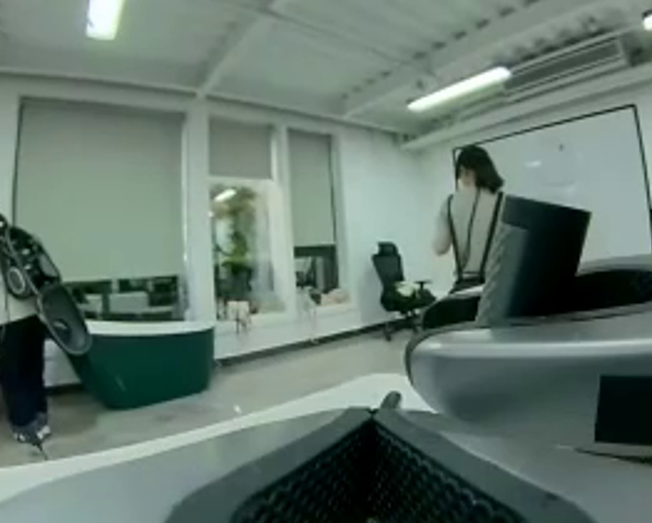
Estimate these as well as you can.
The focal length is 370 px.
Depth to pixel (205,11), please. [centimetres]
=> Estimated at 243.8 cm.
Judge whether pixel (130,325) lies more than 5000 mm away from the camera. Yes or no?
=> No
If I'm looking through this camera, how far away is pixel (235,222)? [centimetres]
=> It's roughly 391.6 cm from the lens.
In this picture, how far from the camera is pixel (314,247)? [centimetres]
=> Somewhere near 447.5 cm.
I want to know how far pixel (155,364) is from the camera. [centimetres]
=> About 272.9 cm.
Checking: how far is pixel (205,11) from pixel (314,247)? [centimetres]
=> 276.9 cm
